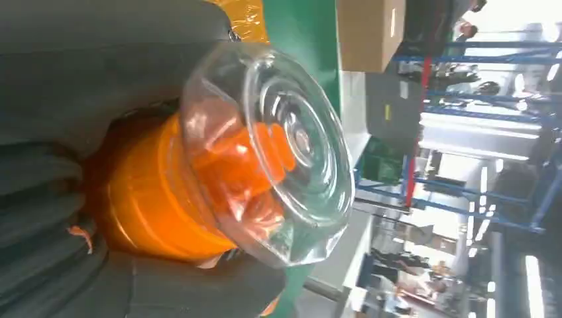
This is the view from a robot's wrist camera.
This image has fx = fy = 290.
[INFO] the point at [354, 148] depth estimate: 1111 mm.
